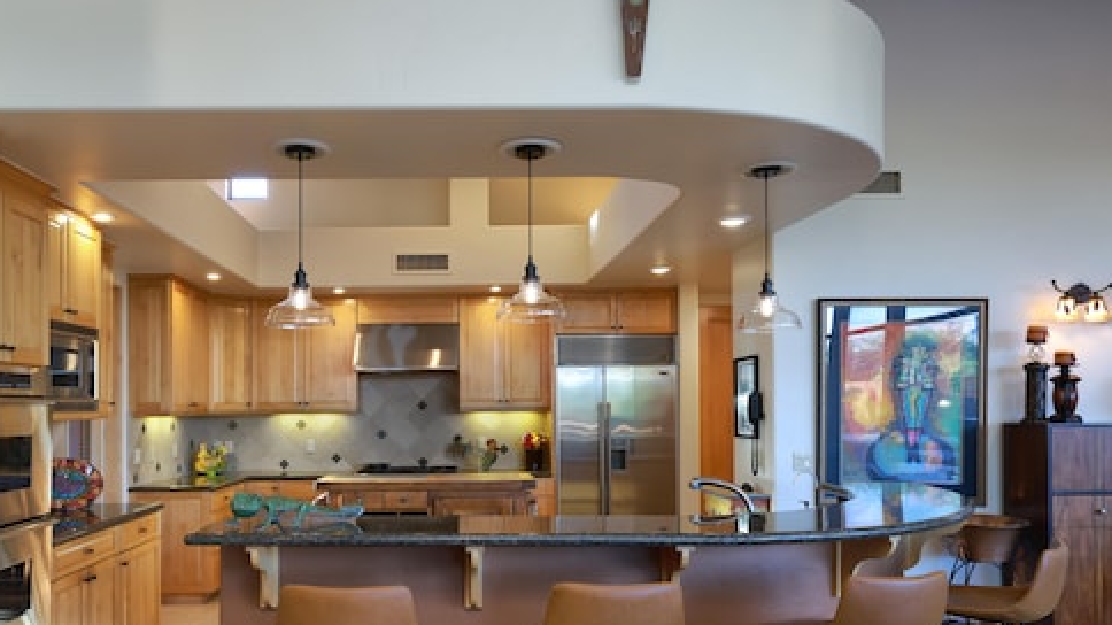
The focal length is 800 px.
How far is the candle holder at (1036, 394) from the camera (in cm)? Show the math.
Endpoints: (1036, 360), (1036, 421)
Physical span ≈ 33.7 cm
Span in pixels = 421 - 360 = 61 px
Distance = focal length * physical span / span in pixels = 800 * 33.7 / 61 = 442.0 cm
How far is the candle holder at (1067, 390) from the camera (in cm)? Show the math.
Endpoints: (1065, 350), (1065, 422)
Physical span ≈ 39.3 cm
Span in pixels = 422 - 350 = 72 px
Distance = focal length * physical span / span in pixels = 800 * 39.3 / 72 = 436.7 cm
